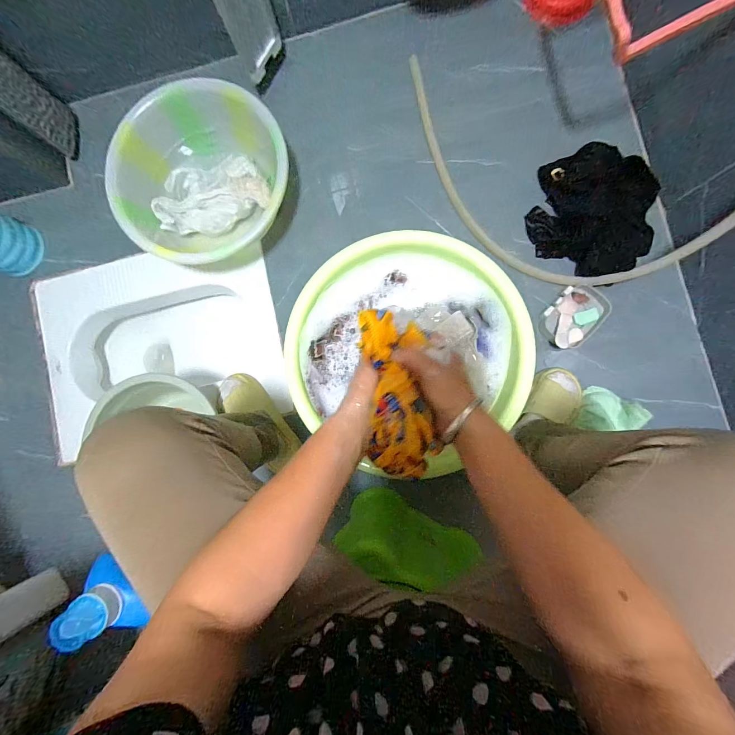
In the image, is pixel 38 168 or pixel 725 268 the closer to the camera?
pixel 725 268

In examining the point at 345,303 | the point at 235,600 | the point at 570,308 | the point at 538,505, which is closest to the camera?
the point at 235,600

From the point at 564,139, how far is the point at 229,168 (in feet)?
2.38

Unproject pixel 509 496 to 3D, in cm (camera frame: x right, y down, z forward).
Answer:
(12.7, 11.6, 28.9)

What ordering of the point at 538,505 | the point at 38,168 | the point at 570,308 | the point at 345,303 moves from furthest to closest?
the point at 38,168 → the point at 570,308 → the point at 345,303 → the point at 538,505

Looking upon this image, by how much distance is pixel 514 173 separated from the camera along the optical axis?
2.307 ft

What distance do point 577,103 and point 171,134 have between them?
0.87 meters

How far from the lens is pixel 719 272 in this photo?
24.69 inches

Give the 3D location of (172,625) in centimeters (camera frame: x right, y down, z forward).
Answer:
(-13.4, 17.7, 22.1)

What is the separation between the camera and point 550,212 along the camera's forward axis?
2.261ft

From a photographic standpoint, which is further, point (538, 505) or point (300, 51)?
point (300, 51)

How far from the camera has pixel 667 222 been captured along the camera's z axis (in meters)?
0.67

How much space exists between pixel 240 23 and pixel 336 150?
10.93 inches

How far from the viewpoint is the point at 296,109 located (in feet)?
2.41

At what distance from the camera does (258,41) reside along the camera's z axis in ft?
2.20

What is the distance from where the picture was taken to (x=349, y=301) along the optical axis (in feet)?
1.91

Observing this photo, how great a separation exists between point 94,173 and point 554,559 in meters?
1.21

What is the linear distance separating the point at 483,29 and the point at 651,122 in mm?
415

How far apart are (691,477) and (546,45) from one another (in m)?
0.91

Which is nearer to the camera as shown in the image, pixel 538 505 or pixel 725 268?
pixel 538 505

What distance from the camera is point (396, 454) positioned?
0.33 m

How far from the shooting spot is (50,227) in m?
0.78

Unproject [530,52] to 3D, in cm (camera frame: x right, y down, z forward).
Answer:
(35.7, -69.1, 70.4)
